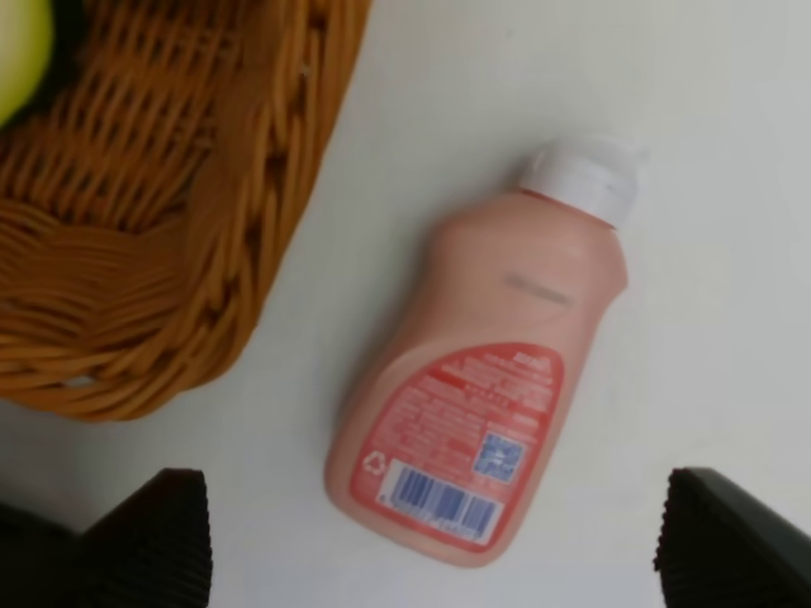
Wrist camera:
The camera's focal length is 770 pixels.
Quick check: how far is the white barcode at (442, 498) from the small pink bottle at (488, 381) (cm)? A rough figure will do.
3 cm
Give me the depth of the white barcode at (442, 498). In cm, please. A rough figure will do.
18 cm
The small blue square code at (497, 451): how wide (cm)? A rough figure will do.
1 cm
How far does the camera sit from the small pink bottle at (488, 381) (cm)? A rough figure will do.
18 cm
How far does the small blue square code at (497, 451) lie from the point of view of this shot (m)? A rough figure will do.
0.18 m
